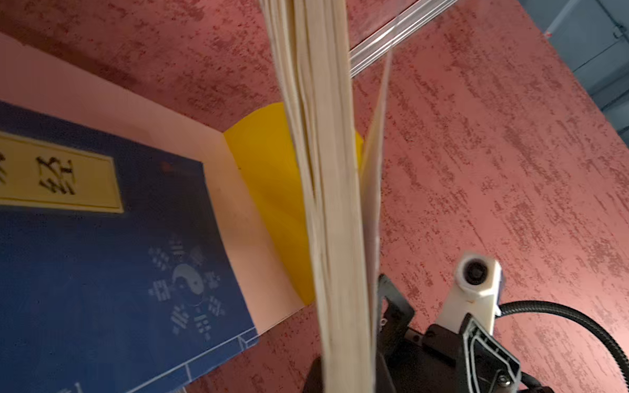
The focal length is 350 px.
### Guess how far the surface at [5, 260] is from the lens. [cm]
13.6

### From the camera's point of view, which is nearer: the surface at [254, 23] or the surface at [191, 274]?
surface at [191, 274]

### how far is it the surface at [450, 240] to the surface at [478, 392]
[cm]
48.2

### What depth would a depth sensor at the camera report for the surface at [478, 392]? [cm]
21.1

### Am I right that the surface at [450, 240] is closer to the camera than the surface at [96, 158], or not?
no

